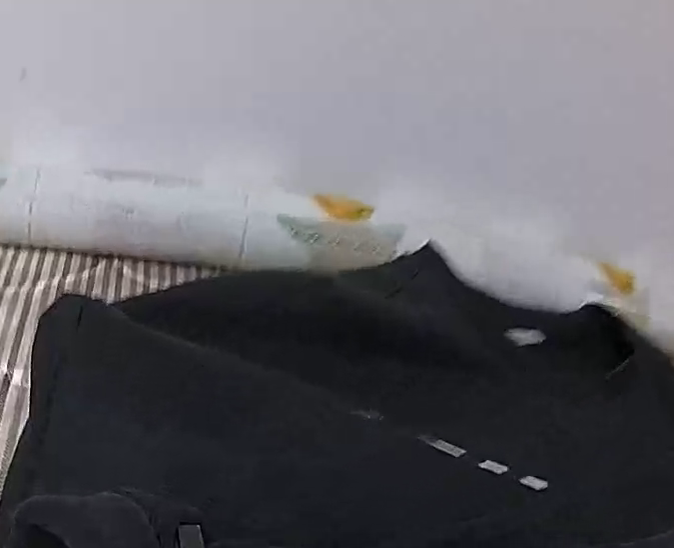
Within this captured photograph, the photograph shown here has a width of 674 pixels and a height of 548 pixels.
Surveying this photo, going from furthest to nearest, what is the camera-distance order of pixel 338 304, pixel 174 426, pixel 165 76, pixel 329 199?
1. pixel 329 199
2. pixel 165 76
3. pixel 338 304
4. pixel 174 426

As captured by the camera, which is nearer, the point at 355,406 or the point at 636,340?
the point at 355,406

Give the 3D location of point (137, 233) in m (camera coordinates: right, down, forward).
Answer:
(-0.114, -0.025, 0.339)

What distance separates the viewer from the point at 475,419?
295 millimetres

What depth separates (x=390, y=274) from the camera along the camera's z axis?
354 mm

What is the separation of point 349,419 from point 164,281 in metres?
0.144

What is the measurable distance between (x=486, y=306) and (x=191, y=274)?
0.185 metres

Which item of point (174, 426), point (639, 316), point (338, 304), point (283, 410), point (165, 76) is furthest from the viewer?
point (639, 316)

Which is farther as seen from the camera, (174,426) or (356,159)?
(356,159)

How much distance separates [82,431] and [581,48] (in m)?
0.413

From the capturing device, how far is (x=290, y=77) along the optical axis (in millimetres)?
370

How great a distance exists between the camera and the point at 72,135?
1.141 ft

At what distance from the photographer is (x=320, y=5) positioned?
13.89 inches

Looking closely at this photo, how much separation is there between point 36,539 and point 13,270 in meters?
0.247

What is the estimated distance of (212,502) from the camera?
0.197 m

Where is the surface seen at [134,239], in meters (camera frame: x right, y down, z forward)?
(-0.116, -0.021, 0.340)

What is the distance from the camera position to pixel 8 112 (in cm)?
33.0

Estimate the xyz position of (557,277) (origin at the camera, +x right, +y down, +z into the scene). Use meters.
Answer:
(0.169, -0.003, 0.443)

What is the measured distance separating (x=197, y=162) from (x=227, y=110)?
0.039 metres

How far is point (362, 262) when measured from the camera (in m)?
0.382

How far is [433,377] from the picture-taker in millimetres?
311

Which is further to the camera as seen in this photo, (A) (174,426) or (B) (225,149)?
(B) (225,149)

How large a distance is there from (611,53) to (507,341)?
0.240 meters
